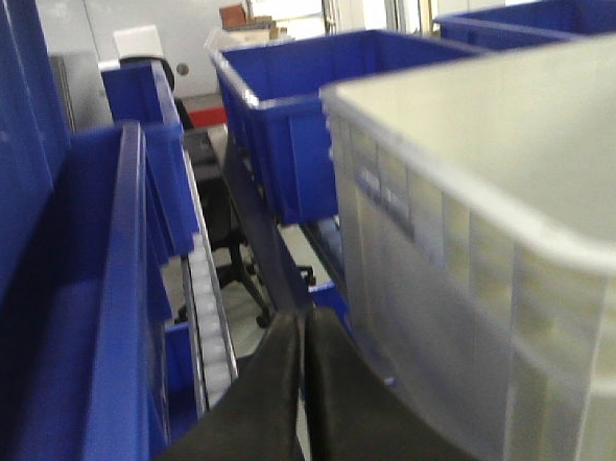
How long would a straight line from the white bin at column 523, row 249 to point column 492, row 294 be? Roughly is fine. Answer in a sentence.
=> I'd say 42 mm.
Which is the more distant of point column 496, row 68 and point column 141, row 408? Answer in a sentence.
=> Point column 496, row 68 is more distant.
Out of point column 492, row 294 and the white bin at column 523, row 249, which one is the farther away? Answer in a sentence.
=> Point column 492, row 294 is the more distant one.
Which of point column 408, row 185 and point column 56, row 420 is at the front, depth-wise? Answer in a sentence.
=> It's point column 408, row 185.
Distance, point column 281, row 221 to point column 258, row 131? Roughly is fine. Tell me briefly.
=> About 122 mm apart.
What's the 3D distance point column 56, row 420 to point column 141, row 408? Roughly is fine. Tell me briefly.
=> About 273 mm, straight-line.
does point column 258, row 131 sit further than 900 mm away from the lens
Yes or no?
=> no
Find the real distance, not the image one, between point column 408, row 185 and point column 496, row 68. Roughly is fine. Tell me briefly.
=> About 207 mm.
